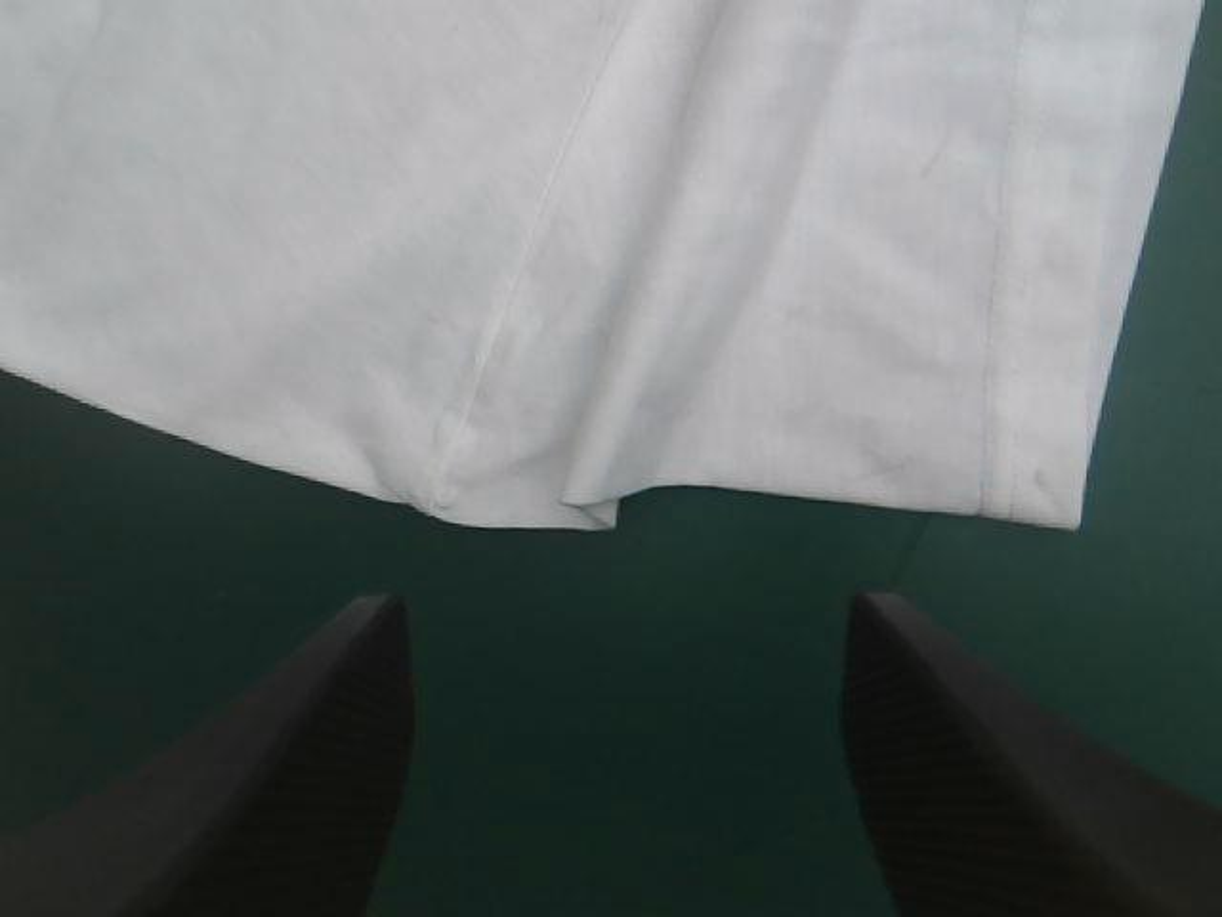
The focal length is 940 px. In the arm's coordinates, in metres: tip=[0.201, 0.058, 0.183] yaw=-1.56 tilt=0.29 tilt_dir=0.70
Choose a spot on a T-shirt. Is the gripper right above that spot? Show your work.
T-shirt: at (575, 251)
Spot straight below the gripper: (698, 486)
Offset right in the picture ≈ -0.031 m
Offset up in the picture ≈ 0.055 m
Picture right, in the arm's axes = (cos(yaw), sin(yaw)) = (cos(-1.56), sin(-1.56)) = (0.011, -1.000)
Picture up, in the arm's axes = (-sin(yaw), cos(yaw)) = (1.000, 0.011)
Move = offset right * picture right + offset up * picture up = -0.031 * (0.011, -1.000) + 0.055 * (1.000, 0.011) = (0.055, 0.032) m
New position = tip + move = (0.201, 0.058) + (0.055, 0.032) = (0.256, 0.090) m
Distance to move = sqrt(0.055^2 + 0.032^2) = 0.064 m
Lined up (within 0.02 m)? 0.064 >= 0.02, so no
